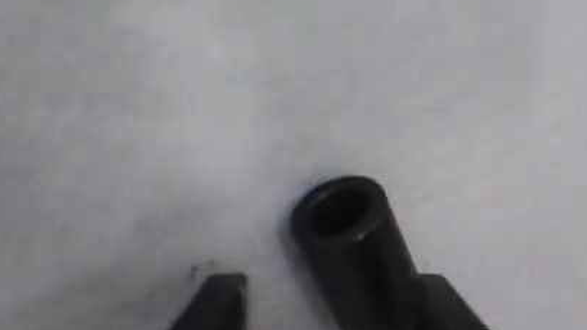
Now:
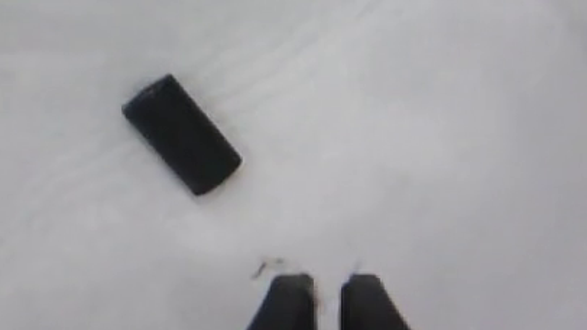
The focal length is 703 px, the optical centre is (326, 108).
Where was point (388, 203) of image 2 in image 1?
[554, 308]
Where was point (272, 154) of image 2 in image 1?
[447, 245]
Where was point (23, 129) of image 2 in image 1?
[115, 197]
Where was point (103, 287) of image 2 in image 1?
out of view
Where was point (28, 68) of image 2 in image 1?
[145, 101]
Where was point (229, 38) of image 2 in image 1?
[450, 82]
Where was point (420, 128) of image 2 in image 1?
out of view
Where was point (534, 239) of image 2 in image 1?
out of view
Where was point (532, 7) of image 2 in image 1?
out of view
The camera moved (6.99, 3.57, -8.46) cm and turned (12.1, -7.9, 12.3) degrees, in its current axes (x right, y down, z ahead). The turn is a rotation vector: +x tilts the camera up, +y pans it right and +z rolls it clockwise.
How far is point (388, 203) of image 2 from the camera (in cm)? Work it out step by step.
Same point in image 1: (554, 308)
Lens distortion: small
Without the rotation = (554, 308) rotated by (-12.1, 7.9, -12.3) degrees = (753, 425)
Parallax in x = 753 - 388 = 365 px
Pixels from centre = 753 - 326 = 427 px
Depth = (focal length * move right - pixels from centre * move ahead) / parallax = (703 * 6.99 - 427 * (-8.46)) / 365 = (4913.97 - (-3612.42)) / 365 = 8526.39 / 365 = 23.4 cm
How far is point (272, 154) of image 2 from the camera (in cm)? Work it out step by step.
Same point in image 1: (447, 245)
Lens distortion: small
Without the rotation = (447, 245) rotated by (-12.1, 7.9, -12.3) degrees = (607, 372)
Parallax in x = 607 - 272 = 335 px
Pixels from centre = 607 - 326 = 281 px
Depth = (focal length * move right - pixels from centre * move ahead) / parallax = (703 * 6.99 - 281 * (-8.46)) / 335 = (4913.97 - (-2377.26)) / 335 = 7291.23 / 335 = 21.8 cm
